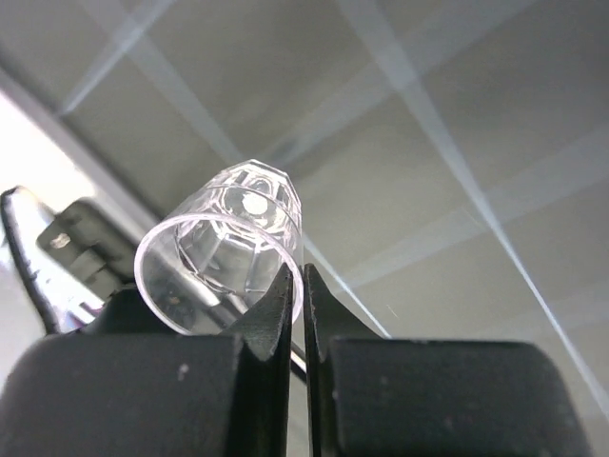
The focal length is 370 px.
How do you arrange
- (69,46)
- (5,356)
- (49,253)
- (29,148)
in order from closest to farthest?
(69,46) < (29,148) < (49,253) < (5,356)

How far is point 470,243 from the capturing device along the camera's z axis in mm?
239

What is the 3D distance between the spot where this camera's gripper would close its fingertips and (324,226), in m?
0.104

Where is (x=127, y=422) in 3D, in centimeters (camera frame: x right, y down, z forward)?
(-1.5, 1.6, 3.0)

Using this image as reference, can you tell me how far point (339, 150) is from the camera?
0.222 metres

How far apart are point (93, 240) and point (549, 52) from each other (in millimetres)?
311

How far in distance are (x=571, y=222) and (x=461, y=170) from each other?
7.5 centimetres

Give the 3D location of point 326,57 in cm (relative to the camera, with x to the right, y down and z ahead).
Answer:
(1.1, -9.1, 19.7)

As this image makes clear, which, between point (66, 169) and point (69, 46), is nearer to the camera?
point (69, 46)

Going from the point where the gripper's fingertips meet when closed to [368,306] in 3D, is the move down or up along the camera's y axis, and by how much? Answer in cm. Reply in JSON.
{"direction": "down", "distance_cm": 3.8}

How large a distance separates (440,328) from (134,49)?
0.275 metres

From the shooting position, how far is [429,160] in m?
0.216

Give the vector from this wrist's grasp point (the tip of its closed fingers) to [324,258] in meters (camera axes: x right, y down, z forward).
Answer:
(0.016, 0.001, 0.115)

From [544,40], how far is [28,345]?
1.583 feet

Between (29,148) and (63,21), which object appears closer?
(63,21)

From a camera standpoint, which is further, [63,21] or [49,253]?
[49,253]

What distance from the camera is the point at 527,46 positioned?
0.179 meters

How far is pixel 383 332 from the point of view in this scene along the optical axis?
11.43 inches

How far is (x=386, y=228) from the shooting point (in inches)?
9.59

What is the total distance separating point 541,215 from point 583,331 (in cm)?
10.4

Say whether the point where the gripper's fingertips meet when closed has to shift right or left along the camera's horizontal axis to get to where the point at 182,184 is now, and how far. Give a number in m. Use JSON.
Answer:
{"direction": "left", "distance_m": 0.080}

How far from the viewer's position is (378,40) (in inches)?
7.43

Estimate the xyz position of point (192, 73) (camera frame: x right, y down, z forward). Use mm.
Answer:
(-64, -90, 212)

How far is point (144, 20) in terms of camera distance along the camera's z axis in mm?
202

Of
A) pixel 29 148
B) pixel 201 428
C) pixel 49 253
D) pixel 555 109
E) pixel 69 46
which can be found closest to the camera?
pixel 201 428

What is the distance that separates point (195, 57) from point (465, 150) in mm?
160

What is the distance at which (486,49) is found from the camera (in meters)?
0.183
